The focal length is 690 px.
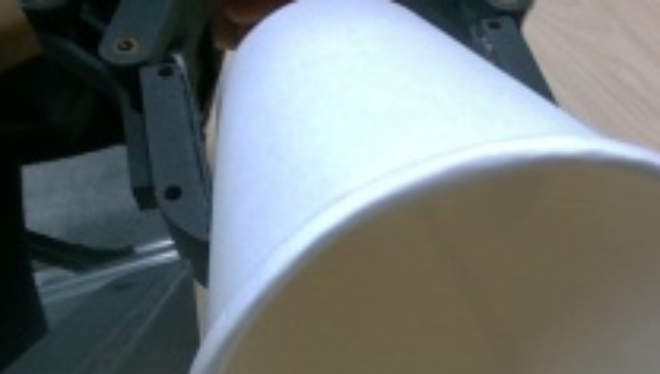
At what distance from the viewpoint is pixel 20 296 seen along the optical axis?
45.1 centimetres

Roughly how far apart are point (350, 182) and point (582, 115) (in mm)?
313

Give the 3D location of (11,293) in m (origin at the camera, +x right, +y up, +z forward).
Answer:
(-0.195, -0.067, 0.444)

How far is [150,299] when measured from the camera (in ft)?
0.252

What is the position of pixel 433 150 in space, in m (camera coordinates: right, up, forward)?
(0.009, 0.003, 0.058)

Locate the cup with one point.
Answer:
(452, 315)

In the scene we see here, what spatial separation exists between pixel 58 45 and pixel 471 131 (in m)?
0.111

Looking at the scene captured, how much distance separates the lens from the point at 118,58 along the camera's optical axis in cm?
13.5

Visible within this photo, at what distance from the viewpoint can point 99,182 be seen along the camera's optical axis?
169.4cm

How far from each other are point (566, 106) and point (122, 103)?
27.1cm

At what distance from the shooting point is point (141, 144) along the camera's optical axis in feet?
0.424

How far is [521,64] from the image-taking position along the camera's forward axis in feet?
0.450

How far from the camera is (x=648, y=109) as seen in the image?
1.095 ft

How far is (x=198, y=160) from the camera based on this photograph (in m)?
0.123

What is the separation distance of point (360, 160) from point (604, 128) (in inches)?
11.81
